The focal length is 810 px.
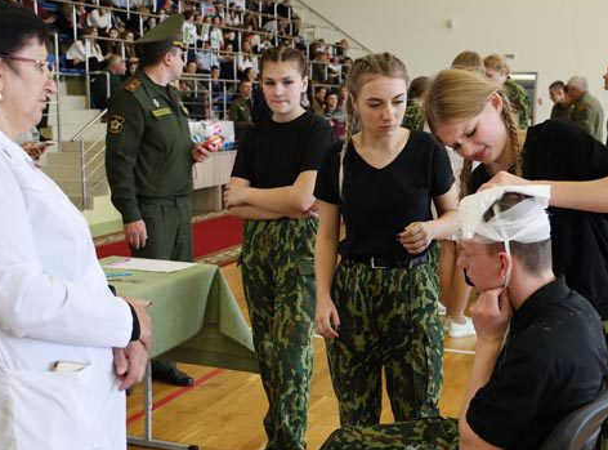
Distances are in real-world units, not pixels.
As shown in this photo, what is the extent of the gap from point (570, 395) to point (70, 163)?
809cm

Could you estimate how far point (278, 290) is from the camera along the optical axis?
2761mm

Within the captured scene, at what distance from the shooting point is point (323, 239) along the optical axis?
2413 millimetres

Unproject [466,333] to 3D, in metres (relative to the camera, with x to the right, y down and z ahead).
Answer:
(0.98, 0.65, 4.80)

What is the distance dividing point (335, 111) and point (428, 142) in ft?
36.0

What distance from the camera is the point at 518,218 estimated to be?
1565 millimetres

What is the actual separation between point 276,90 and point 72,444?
151cm

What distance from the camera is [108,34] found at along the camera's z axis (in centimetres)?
1091

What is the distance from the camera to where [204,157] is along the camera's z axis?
379cm

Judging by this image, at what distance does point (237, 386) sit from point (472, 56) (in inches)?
78.3

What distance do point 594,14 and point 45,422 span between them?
675 inches

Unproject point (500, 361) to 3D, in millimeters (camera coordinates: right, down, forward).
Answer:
(388, 270, 1575)

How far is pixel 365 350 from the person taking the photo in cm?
235

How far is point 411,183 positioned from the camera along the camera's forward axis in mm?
2286

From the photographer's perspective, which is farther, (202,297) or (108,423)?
(202,297)

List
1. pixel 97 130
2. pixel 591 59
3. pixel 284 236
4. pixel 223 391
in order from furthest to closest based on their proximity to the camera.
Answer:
pixel 591 59 → pixel 97 130 → pixel 223 391 → pixel 284 236

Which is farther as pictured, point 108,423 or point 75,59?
point 75,59

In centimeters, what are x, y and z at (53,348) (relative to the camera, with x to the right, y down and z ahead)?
(-45, 22, 144)

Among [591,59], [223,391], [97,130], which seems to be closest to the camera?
[223,391]

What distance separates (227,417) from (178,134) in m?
1.28

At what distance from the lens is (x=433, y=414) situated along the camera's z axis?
2379 mm

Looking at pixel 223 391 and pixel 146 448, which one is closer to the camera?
pixel 146 448

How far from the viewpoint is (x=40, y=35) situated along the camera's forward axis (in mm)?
1488
